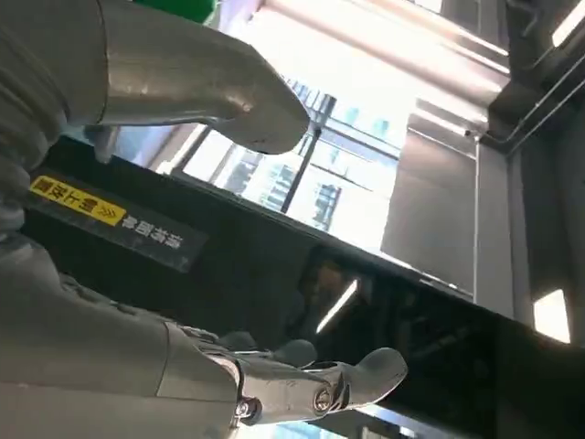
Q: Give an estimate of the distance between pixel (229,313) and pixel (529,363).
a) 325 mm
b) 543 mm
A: a
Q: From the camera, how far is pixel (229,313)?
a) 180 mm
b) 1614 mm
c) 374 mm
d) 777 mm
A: c
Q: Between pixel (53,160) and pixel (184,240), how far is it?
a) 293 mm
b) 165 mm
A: b
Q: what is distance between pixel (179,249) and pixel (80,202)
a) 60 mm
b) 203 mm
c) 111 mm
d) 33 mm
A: c
